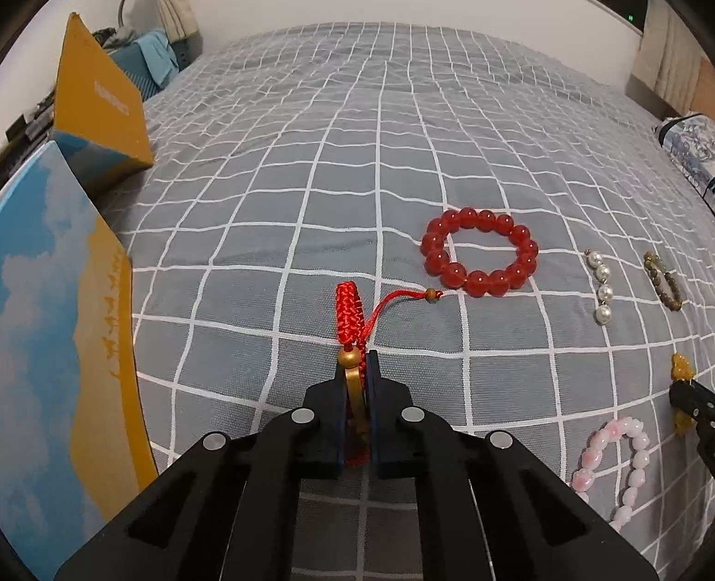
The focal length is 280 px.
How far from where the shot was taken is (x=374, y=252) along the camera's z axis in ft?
0.52

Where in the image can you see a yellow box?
(97, 102)

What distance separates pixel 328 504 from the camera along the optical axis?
92 millimetres

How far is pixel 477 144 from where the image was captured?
242 mm

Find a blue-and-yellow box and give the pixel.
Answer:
(49, 342)

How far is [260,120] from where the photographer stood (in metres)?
0.30

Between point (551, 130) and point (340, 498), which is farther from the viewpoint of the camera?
point (551, 130)

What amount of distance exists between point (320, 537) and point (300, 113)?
0.39m

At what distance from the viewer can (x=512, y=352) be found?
0.413 feet

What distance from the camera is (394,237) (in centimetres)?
16.5

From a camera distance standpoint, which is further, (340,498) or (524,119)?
(524,119)

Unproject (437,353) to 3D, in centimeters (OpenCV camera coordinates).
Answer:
(3.8, 3.0, 12.9)

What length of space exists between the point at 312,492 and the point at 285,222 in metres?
0.15

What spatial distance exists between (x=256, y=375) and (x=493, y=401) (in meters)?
0.11

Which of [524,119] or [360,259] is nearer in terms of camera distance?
[360,259]

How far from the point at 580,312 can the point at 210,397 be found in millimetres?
207

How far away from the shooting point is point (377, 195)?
7.31 inches

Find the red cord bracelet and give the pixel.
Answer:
[350, 308]

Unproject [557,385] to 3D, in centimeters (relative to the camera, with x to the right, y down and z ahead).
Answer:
(10.2, 4.8, 11.3)

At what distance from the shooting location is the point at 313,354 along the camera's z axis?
124mm
